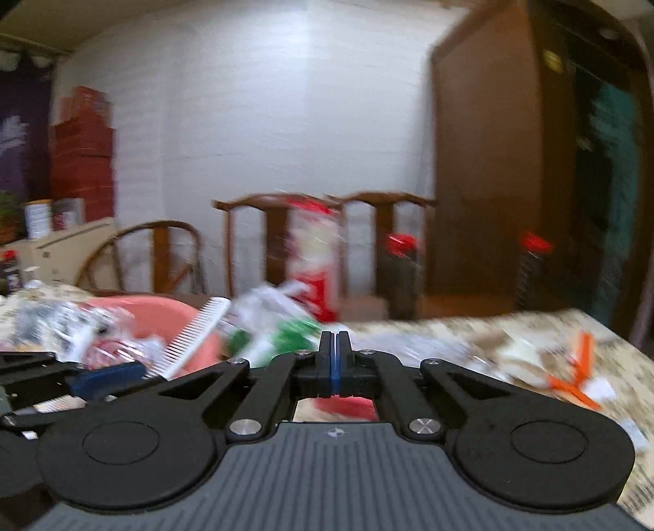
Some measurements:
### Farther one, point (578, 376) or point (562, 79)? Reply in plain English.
Point (562, 79) sits farther back.

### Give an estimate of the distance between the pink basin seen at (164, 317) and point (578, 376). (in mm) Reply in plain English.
~659 mm

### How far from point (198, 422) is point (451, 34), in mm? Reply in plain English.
I get 1637 mm.

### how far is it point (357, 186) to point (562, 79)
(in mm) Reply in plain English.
Best guess: 1089 mm.

